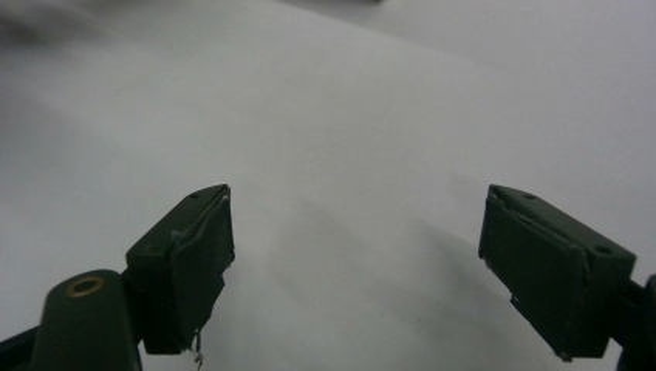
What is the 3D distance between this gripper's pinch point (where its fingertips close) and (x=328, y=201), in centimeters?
1.8

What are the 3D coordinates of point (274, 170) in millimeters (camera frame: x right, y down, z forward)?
(-21, -6, 136)

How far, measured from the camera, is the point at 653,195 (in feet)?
0.40

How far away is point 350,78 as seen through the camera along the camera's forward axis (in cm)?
15.6

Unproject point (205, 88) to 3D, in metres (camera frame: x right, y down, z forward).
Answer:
(-0.058, -0.046, 0.159)

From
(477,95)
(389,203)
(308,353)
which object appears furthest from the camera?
(477,95)

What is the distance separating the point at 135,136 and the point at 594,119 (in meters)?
0.20

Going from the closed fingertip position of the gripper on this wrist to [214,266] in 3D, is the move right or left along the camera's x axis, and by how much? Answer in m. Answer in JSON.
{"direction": "left", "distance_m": 0.036}

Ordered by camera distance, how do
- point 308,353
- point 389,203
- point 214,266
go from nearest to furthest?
1. point 214,266
2. point 308,353
3. point 389,203

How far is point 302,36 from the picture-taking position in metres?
0.17

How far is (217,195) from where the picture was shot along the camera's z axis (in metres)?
0.09

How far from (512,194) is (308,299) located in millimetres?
70

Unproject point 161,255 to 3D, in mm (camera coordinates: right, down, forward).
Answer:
(-30, 13, 61)

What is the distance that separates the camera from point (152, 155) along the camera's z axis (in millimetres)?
143

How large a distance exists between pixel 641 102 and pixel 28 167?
0.858ft

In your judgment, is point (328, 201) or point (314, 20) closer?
point (328, 201)

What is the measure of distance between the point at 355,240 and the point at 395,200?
0.02 m

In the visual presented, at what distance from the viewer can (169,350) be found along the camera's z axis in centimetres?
6.5

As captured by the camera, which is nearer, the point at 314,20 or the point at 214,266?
the point at 214,266

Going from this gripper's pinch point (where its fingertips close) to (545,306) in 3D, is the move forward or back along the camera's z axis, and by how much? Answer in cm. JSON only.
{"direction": "back", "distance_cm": 4.2}

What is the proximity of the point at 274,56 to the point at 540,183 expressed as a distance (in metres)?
0.13

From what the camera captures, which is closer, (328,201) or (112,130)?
(328,201)

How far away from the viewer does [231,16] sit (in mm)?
182

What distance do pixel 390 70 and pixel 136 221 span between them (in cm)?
12.6

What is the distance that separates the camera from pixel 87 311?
2.11 inches

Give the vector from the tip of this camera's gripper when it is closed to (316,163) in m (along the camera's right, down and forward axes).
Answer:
(-0.013, -0.015, 0.024)

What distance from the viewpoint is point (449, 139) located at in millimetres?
138
